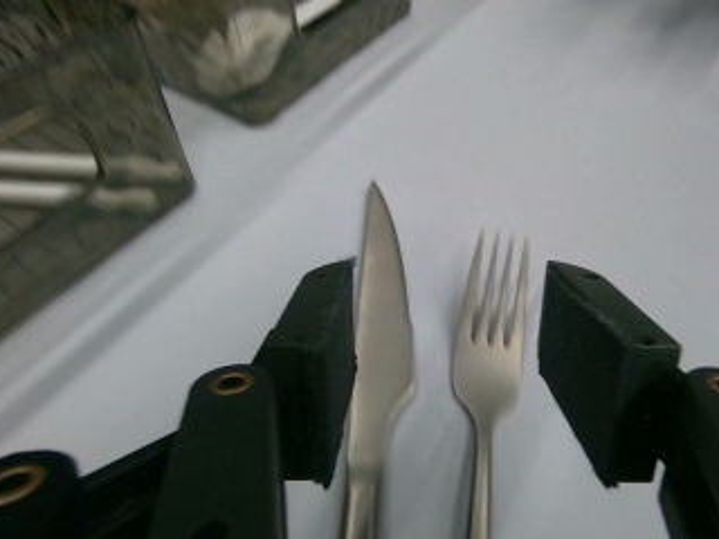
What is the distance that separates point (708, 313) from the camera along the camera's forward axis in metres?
0.18

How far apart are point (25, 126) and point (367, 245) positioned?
11.6 centimetres

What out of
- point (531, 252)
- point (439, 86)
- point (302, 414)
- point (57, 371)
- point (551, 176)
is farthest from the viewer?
point (439, 86)

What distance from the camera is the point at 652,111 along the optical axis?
0.25m

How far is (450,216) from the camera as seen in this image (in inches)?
8.25

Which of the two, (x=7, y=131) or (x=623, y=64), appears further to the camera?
(x=623, y=64)

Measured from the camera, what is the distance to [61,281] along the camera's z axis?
18.9cm

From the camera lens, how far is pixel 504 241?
200 mm

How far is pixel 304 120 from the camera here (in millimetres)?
251

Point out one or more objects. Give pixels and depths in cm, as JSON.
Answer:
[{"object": "knife", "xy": [380, 337], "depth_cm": 17.4}, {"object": "fork", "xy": [490, 337], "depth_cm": 17.4}]

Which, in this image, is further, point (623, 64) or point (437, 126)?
point (623, 64)

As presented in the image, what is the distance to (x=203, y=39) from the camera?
222 millimetres

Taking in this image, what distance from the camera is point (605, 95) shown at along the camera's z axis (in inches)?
10.18

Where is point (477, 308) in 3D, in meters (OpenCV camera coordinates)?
(0.045, 0.015, 0.181)

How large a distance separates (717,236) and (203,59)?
9.61 inches

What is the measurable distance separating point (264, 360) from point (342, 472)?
0.287 ft

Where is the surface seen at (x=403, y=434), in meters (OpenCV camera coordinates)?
(0.014, 0.052, 0.154)

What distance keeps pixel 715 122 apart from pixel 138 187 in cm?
28.4
